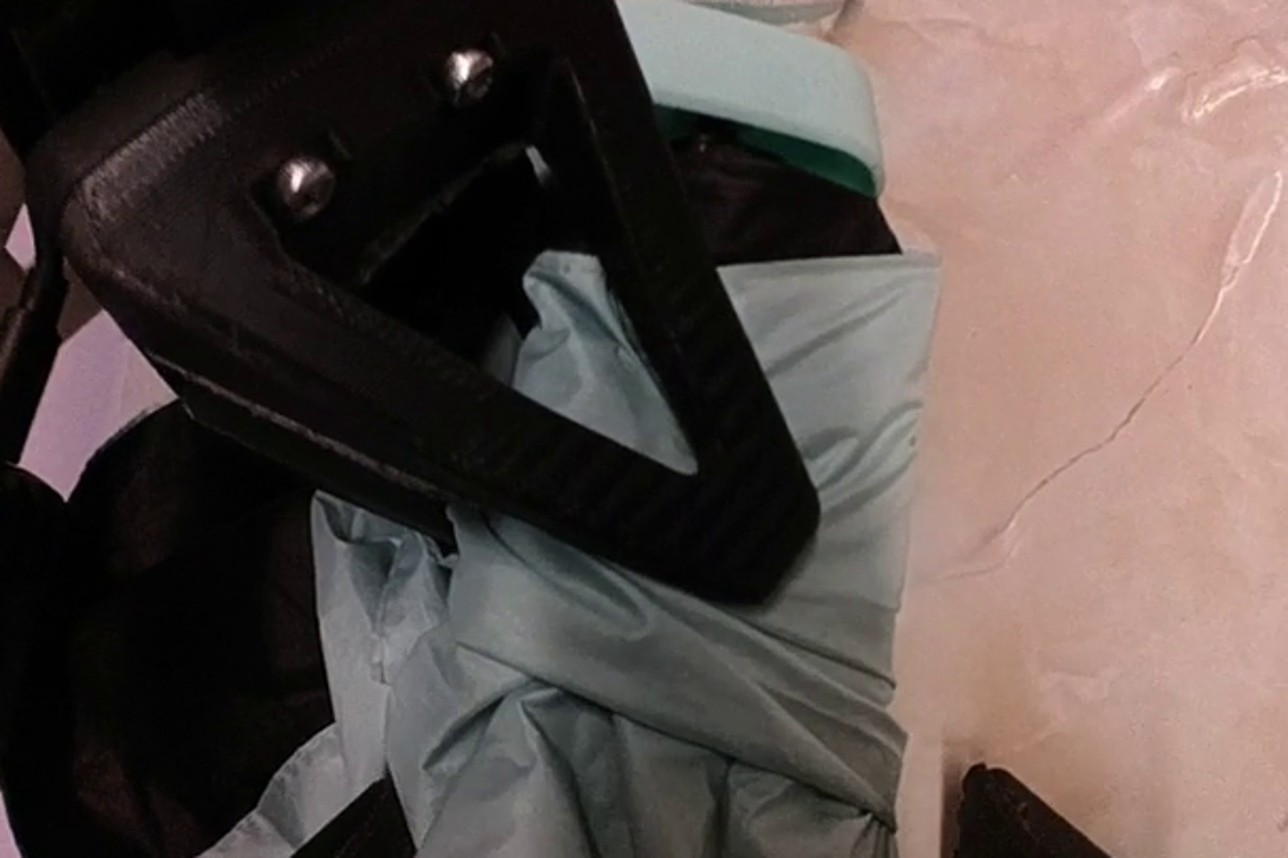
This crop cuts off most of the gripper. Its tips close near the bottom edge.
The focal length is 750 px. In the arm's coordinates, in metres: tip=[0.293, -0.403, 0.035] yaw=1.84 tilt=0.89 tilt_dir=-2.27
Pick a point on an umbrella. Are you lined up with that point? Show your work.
Umbrella: at (700, 746)
Going straight down, the gripper lands at: (689, 820)
Offset right in the image: about 0.009 m
Offset up in the image: about 0.013 m
Image right, in the arm's axes = (cos(yaw), sin(yaw)) = (cos(1.84), sin(1.84)) = (-0.266, 0.964)
Image up, in the arm's axes = (-sin(yaw), cos(yaw)) = (-0.964, -0.266)
Move = offset right * image right + offset up * image up = 0.009 * (-0.266, 0.964) + 0.013 * (-0.964, -0.266) = (-0.015, 0.005) m
Target = tip + move = (0.293, -0.403) + (-0.015, 0.005) = (0.278, -0.398) m
Distance to move = sqrt((-0.015)^2 + 0.005^2) = 0.016 m
Lined up (within 0.02 m)? 0.016 < 0.02, so yes
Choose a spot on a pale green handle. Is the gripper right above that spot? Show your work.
Pale green handle: at (763, 79)
Going straight down, the gripper lands at: (689, 820)
Offset right in the image: about 0.023 m
Offset up in the image: about 0.102 m
Image right, in the arm's axes = (cos(yaw), sin(yaw)) = (cos(1.84), sin(1.84)) = (-0.266, 0.964)
Image up, in the arm's axes = (-sin(yaw), cos(yaw)) = (-0.964, -0.266)
Move = offset right * image right + offset up * image up = 0.023 * (-0.266, 0.964) + 0.102 * (-0.964, -0.266) = (-0.104, -0.005) m
Target = tip + move = (0.293, -0.403) + (-0.104, -0.005) = (0.189, -0.408) m
Distance to move = sqrt((-0.104)^2 + (-0.005)^2) = 0.104 m
Lined up (within 0.02 m)? 0.104 >= 0.02, so no
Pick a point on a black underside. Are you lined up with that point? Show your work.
Black underside: at (170, 640)
Going straight down, the gripper lands at: (689, 820)
Offset right in the image: about -0.101 m
Offset up in the image: about 0.022 m
Image right, in the arm's axes = (cos(yaw), sin(yaw)) = (cos(1.84), sin(1.84)) = (-0.266, 0.964)
Image up, in the arm's axes = (-sin(yaw), cos(yaw)) = (-0.964, -0.266)
Move = offset right * image right + offset up * image up = -0.101 * (-0.266, 0.964) + 0.022 * (-0.964, -0.266) = (0.006, -0.103) m
Target = tip + move = (0.293, -0.403) + (0.006, -0.103) = (0.299, -0.506) m
Distance to move = sqrt(0.006^2 + (-0.103)^2) = 0.103 m
Lined up (within 0.02 m)? 0.103 >= 0.02, so no
